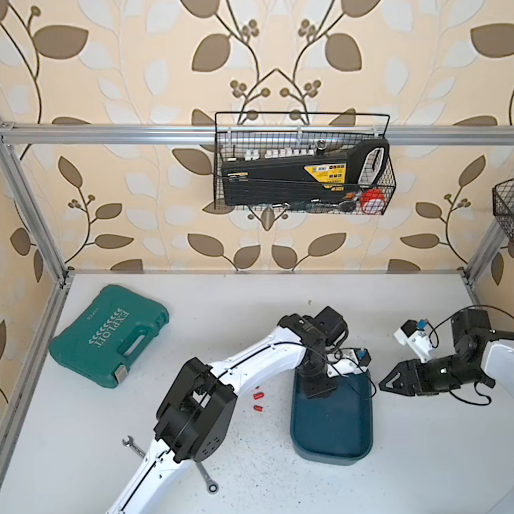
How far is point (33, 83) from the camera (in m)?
0.873
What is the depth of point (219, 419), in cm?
58.5
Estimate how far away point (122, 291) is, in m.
1.145
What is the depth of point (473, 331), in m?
0.709
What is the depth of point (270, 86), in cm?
87.9
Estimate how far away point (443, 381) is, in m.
0.786
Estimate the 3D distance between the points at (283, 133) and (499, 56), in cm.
42.9
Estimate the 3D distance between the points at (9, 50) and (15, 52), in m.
0.010
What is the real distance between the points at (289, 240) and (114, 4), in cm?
65.0
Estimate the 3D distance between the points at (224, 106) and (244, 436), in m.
0.696
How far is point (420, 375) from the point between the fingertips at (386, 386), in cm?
10.6
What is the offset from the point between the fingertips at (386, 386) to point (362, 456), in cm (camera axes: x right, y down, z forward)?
-6.6, 12.4, -6.1
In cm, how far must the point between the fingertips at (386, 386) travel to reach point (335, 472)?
20.4
